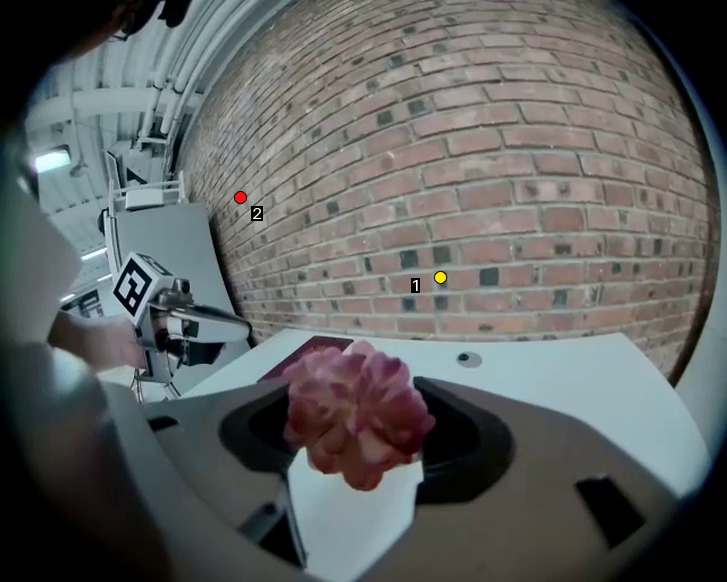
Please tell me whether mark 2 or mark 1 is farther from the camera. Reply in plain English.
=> Between mark 1 and mark 2, the one that lies farther from the camera is mark 2.
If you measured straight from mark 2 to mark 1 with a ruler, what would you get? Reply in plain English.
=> Between mark 2 and mark 1, the distance is 87.4cm.
